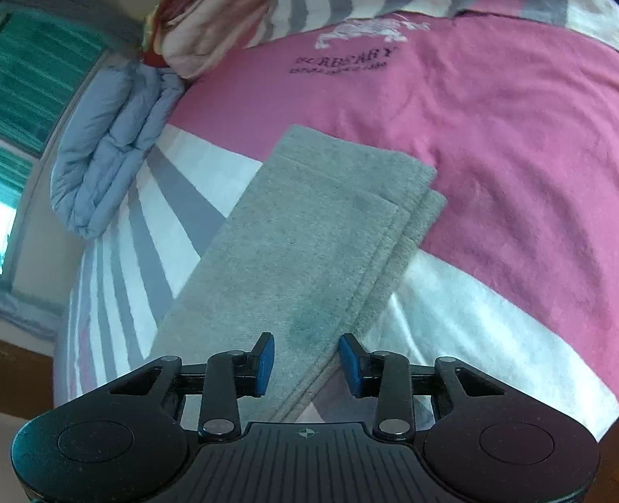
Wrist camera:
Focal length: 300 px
The depth of the point at (173,192) is 0.421 m.
The scene depth at the point at (460,343) is 0.125 m.
The difference in camera distance, the point at (340,97) minus the point at (448,117), is 0.078 m.
The range from the camera to the point at (345,229) is 0.183 m.
Measured from the camera, the point at (209,139) is 0.412 m away.
The estimated depth of the point at (342,398) from the camera is 0.155 m.
The point at (340,97) and the point at (345,229) sit about 0.154 m from each other.
